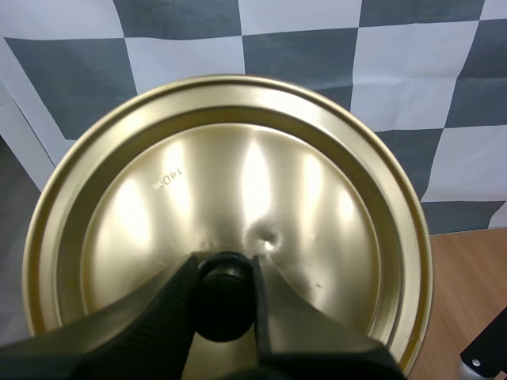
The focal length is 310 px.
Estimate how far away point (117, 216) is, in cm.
14.8
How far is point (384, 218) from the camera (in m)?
0.146
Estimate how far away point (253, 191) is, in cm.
14.9
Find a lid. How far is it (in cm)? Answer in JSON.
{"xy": [208, 165], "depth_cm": 15.0}
